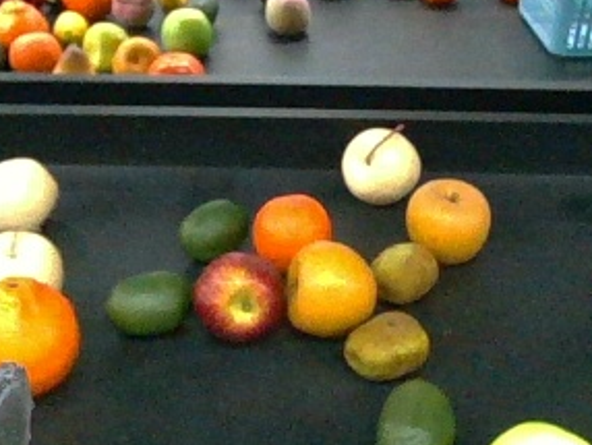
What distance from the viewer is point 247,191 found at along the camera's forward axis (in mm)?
954

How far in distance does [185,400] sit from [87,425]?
0.260 feet

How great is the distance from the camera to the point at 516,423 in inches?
25.71

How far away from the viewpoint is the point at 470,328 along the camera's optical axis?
75.3 centimetres

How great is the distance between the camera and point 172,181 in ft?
3.192

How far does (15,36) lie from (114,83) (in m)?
0.392

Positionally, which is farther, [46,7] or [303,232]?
[46,7]

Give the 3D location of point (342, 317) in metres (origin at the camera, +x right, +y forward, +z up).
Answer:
(0.040, 0.714, -0.082)

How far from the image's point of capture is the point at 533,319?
2.506ft

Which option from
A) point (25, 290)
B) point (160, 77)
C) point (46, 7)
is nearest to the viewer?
point (25, 290)

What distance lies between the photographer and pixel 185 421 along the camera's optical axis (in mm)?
657

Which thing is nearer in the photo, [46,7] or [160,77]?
[160,77]

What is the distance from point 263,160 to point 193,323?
0.298 m

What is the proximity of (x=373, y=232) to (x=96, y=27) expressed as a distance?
0.688 metres

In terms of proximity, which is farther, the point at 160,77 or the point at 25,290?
the point at 160,77

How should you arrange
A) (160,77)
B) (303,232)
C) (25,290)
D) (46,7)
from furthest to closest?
(46,7)
(160,77)
(303,232)
(25,290)

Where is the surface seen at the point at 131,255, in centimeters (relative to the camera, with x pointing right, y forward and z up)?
(-17.0, 84.9, -3.4)

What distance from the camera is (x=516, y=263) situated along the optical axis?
0.837 metres

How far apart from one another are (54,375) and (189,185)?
352mm

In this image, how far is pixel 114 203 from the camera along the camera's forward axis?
931 mm

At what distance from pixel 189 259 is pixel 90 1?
0.912m

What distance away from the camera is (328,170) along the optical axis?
0.990 metres

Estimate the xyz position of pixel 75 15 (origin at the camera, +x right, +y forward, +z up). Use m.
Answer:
(-0.394, 1.463, 0.370)
